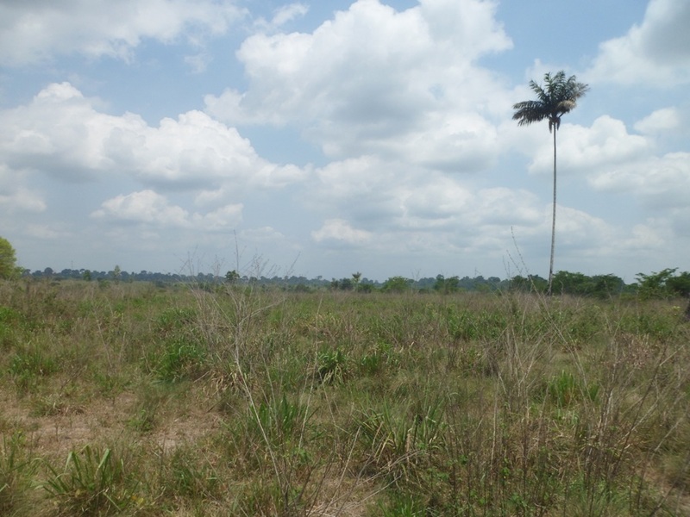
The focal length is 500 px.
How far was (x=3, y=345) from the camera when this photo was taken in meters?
7.77

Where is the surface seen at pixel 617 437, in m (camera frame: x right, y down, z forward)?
(1.90, 1.25, 3.49)

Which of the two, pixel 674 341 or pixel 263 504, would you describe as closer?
pixel 263 504

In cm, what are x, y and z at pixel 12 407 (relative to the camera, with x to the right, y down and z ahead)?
(-366, 165, 551)

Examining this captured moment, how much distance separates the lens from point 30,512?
3.21 metres

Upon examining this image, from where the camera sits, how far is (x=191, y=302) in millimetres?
11109

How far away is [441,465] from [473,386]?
1.89 metres

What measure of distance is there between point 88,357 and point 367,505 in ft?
16.6

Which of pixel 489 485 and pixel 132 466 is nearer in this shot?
pixel 489 485

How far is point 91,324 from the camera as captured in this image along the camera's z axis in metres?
9.26

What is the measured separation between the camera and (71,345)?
7.24m

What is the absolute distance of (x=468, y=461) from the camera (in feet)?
10.2

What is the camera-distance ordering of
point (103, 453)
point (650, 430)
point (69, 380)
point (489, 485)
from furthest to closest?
1. point (69, 380)
2. point (650, 430)
3. point (103, 453)
4. point (489, 485)

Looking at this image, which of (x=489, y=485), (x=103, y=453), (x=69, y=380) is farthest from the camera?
(x=69, y=380)

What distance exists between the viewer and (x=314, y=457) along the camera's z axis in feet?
13.8

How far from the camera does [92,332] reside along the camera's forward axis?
28.6 ft

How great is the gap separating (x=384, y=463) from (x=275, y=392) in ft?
6.02

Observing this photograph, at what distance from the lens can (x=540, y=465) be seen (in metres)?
3.13

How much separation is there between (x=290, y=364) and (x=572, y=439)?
340 centimetres

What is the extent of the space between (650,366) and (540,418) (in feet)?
7.96

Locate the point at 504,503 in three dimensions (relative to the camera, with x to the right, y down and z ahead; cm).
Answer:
(99, 151, 308)

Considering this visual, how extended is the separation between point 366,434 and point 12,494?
8.48 feet

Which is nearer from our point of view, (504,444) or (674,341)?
(504,444)
